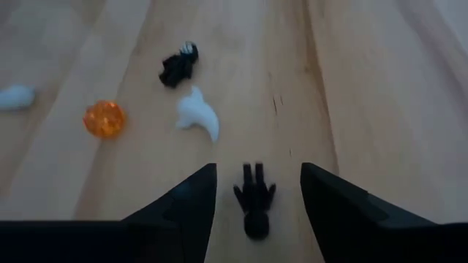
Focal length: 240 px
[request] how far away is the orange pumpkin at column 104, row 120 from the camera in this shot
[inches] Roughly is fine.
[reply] 6 inches.
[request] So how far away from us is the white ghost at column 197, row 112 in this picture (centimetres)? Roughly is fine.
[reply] 14 centimetres.
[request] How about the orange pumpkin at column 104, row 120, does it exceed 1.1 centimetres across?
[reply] yes
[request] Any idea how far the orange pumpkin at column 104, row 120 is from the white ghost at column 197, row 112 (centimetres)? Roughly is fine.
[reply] They're about 6 centimetres apart.
